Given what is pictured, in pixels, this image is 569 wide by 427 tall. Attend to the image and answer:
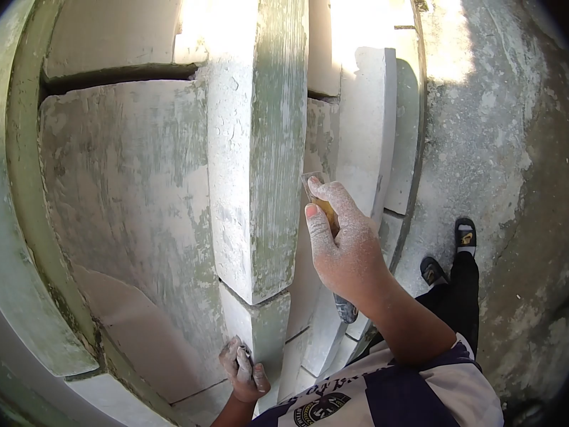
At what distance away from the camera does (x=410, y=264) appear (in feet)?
3.480

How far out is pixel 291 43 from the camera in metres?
0.173

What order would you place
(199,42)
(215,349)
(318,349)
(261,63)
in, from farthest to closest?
(318,349)
(215,349)
(199,42)
(261,63)

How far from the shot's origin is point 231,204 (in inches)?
8.96

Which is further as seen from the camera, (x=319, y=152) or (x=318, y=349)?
(x=318, y=349)

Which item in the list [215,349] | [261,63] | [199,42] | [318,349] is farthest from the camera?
[318,349]

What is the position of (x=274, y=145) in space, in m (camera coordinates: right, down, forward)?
(-0.009, -0.065, 0.202)

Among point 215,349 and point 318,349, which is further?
point 318,349

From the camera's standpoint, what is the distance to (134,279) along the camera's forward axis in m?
0.216

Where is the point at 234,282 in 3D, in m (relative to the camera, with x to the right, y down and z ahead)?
(-0.064, 0.089, 0.269)

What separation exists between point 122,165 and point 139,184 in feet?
0.095

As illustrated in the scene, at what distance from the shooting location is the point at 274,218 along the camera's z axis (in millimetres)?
234

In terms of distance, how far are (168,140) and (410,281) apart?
1.300 metres

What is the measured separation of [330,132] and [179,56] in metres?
0.300

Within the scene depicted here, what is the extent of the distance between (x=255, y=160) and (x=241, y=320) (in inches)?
9.18

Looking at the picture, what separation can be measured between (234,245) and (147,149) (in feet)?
0.480

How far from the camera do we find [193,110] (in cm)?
21.1

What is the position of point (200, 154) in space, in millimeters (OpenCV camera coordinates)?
(-98, -69, 236)

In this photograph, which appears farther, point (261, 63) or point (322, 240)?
point (322, 240)

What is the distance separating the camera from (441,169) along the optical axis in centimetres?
84.8

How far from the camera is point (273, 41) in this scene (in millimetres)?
158

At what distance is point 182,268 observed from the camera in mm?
263

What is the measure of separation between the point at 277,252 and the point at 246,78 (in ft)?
0.622
